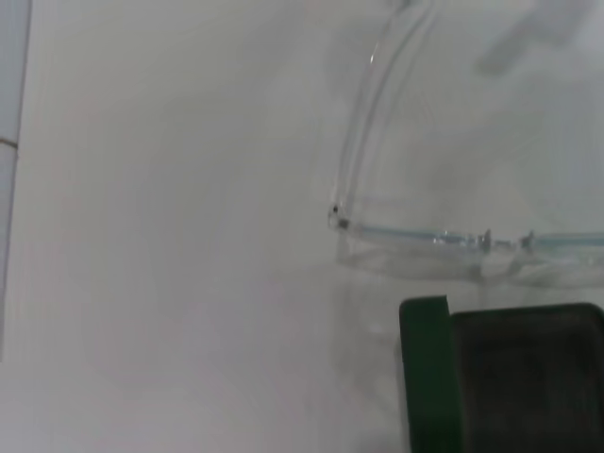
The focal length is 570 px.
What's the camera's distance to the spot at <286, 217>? It's about 31.4 centimeters away.
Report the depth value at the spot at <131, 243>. It's roughly 35.9 centimeters from the lens.
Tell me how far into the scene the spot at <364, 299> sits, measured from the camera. 28.5 centimeters.
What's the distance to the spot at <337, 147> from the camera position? Approximately 30.9 centimeters.
